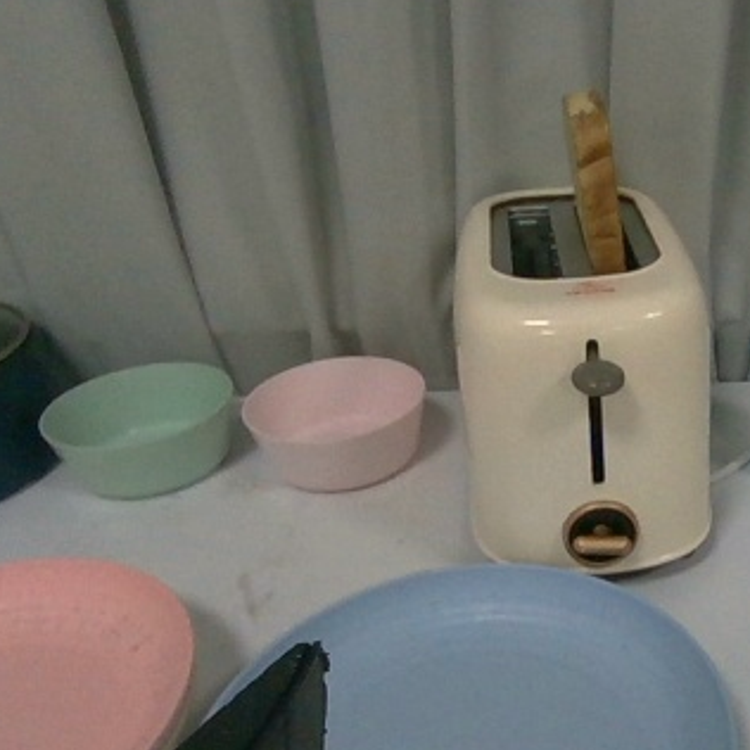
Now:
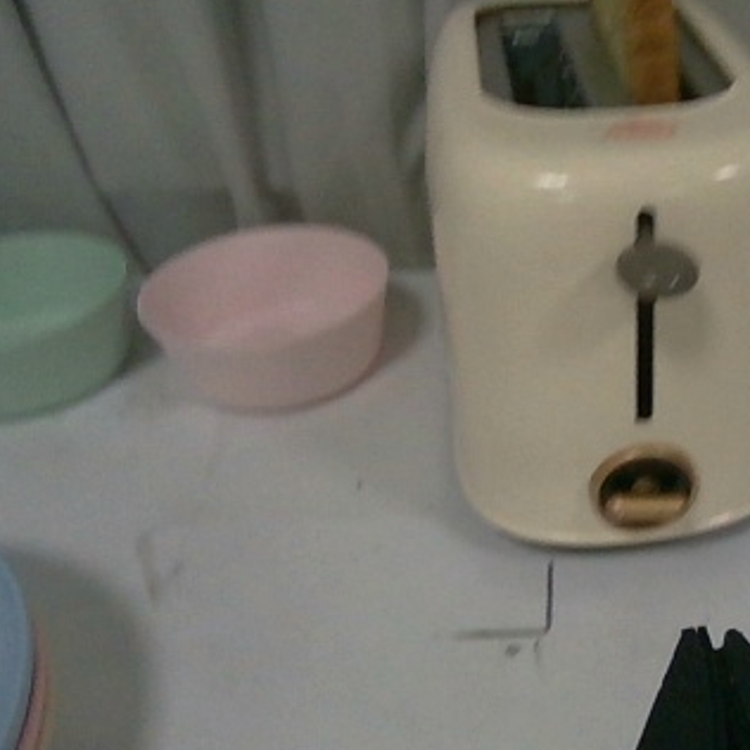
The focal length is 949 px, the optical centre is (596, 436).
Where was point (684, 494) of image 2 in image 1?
[629, 537]
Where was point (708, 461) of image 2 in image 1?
[646, 513]
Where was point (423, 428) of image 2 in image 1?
[449, 503]
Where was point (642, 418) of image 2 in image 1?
[597, 482]
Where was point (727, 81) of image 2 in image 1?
[657, 256]
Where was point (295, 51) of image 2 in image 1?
[362, 232]
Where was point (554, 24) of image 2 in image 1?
[547, 212]
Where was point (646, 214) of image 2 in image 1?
[592, 342]
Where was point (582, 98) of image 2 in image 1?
[558, 269]
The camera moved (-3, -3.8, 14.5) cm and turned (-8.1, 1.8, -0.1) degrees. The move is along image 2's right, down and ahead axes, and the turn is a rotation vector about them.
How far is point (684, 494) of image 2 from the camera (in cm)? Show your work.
Match in image 1: (629, 537)
Lens distortion: small
Without the rotation = (629, 537) rotated by (8.1, -1.8, 0.1) degrees = (599, 402)
Disparity in y = 402 − 494 = -92 px
Pixels from centre = 402 − 436 = -34 px
Depth = (focal length × move down − pixels from centre × move ahead) / disparity = (949 × (-3.8) − (-34) × 14.5) / (-92) = (-3606.2 − (-493)) / (-92) = -3113.2 / (-92) = 33.8 cm
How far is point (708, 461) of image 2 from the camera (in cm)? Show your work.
Match in image 1: (646, 513)
Lens distortion: small
Without the rotation = (646, 513) rotated by (8.1, -1.8, 0.1) degrees = (616, 379)
Disparity in x = 616 − 708 = -92 px
Pixels from centre = 616 − 596 = 20 px
Depth = (focal length × move right − pixels from centre × move ahead) / disparity = (949 × (-3) − 20 × 14.5) / (-92) = (-2847 − 290) / (-92) = -3137 / (-92) = 34.1 cm
